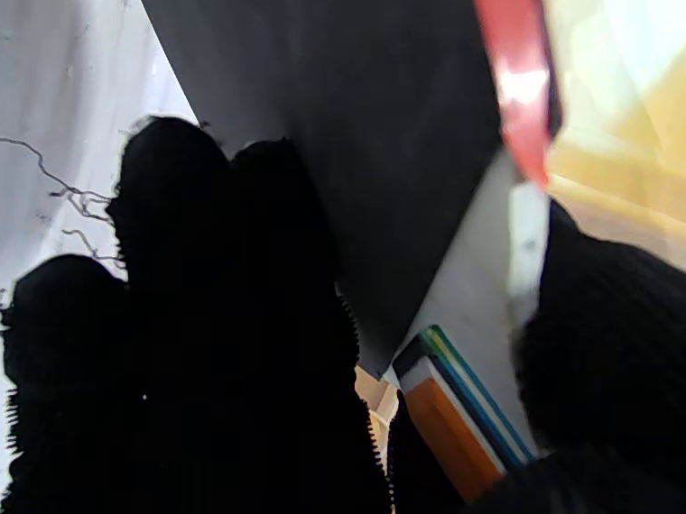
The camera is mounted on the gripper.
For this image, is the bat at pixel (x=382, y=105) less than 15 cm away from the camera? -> Yes.
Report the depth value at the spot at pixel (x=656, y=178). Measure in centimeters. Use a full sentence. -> From the viewpoint of this photo, the spot at pixel (x=656, y=178) is 52.3 cm away.
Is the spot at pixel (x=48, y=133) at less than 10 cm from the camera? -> No.
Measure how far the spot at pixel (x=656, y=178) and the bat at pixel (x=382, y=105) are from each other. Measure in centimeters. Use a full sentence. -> The real-world distance between the spot at pixel (x=656, y=178) and the bat at pixel (x=382, y=105) is approximately 55.4 cm.
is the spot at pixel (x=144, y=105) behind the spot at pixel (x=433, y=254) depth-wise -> Yes.
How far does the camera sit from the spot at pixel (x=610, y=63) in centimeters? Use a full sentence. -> The spot at pixel (x=610, y=63) sits 55.4 cm from the camera.
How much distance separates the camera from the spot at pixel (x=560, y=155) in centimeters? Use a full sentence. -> Looking through the camera, the spot at pixel (x=560, y=155) is about 53.3 cm away.
